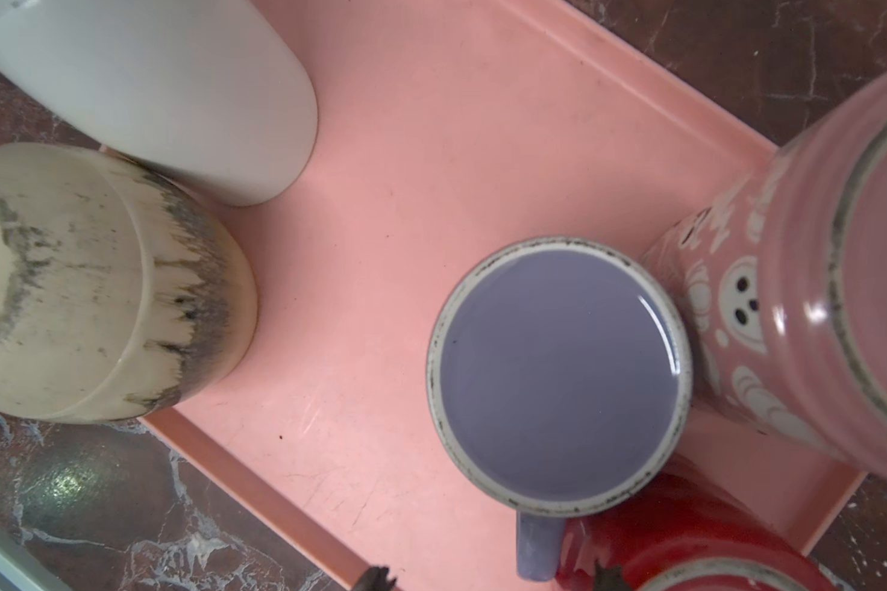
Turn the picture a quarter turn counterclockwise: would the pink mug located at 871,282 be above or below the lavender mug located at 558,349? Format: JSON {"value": "above"}
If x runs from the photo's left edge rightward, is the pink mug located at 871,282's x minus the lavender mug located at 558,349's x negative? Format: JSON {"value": "no"}
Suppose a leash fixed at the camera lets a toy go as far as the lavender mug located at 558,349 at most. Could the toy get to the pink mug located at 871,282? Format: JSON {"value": "yes"}
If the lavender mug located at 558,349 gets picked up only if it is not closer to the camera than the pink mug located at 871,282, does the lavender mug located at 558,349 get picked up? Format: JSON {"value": "yes"}
